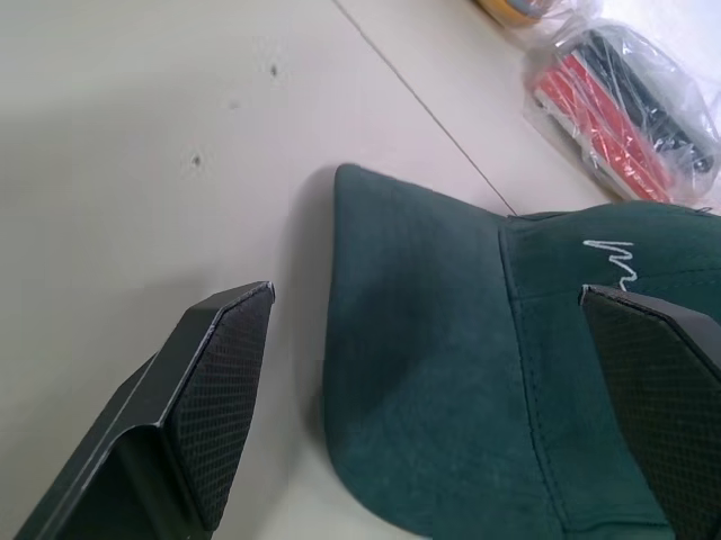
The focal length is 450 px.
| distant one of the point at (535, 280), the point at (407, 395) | point at (535, 280) |
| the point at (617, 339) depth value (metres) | 0.086 |
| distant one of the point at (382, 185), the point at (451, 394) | point at (382, 185) |
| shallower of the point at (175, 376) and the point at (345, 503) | point at (175, 376) |
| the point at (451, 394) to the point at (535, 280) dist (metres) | 0.063 |
